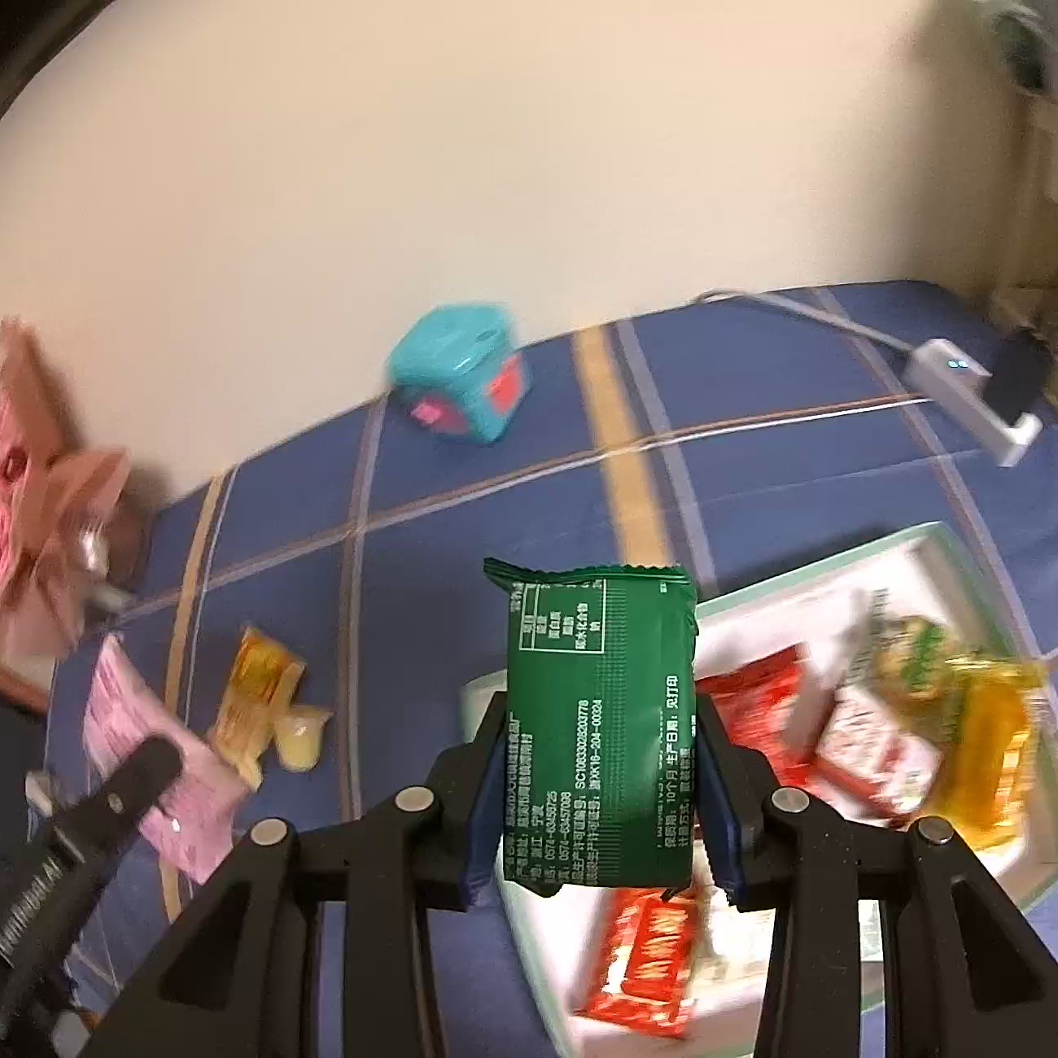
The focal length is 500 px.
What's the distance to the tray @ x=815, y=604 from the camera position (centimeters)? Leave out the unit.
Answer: 26.8
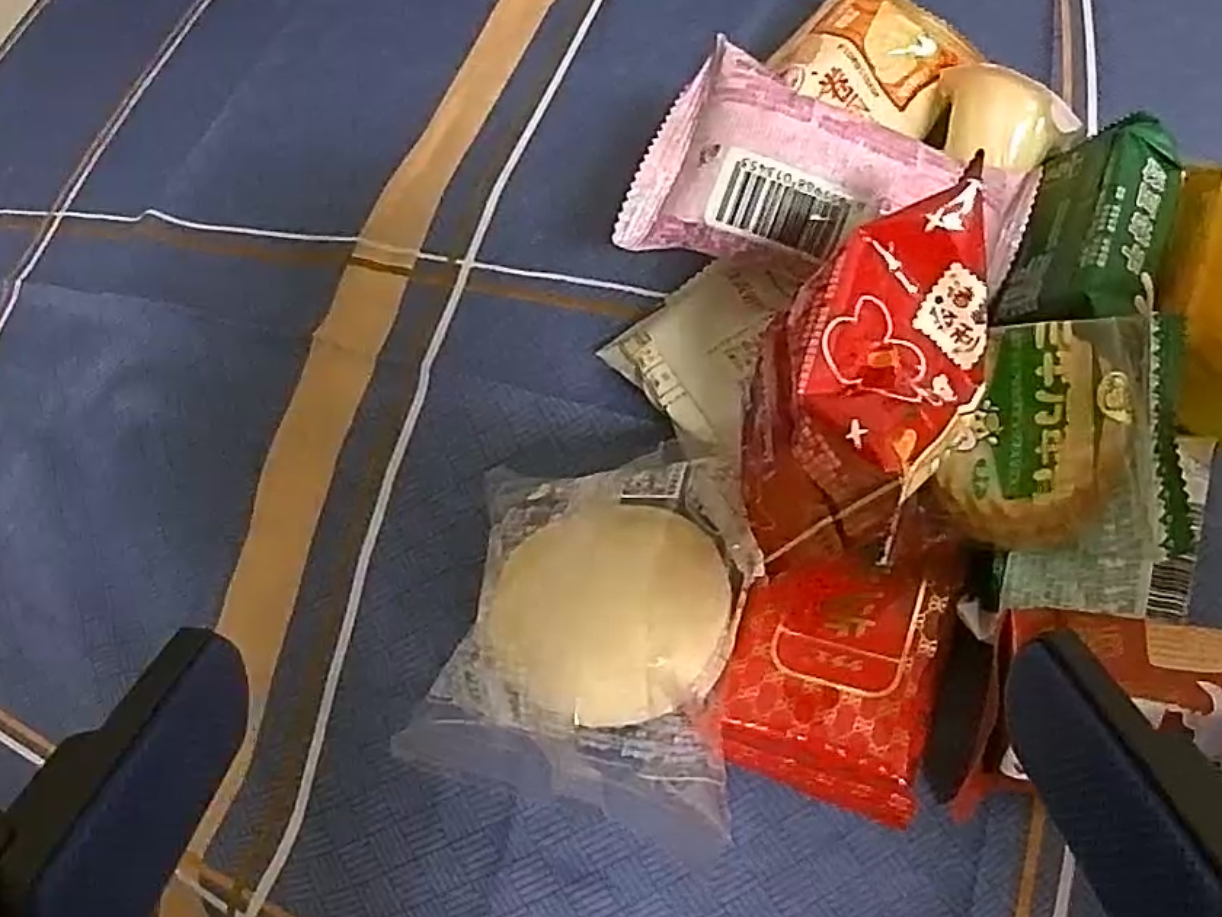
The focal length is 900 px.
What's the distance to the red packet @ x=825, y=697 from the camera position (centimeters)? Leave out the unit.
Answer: 19.8
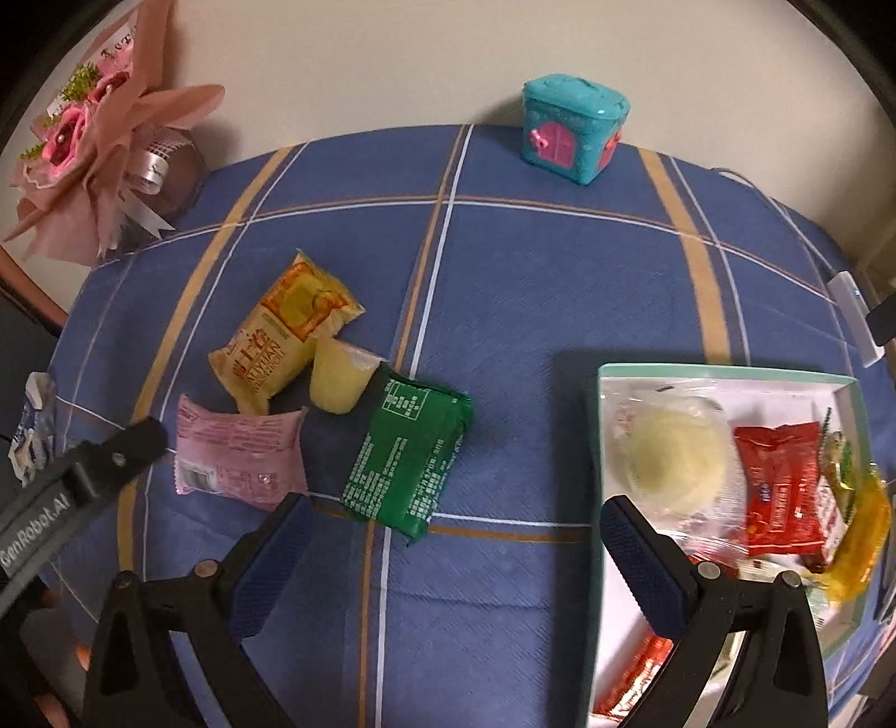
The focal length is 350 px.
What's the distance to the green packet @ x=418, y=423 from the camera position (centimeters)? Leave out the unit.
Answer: 16.0
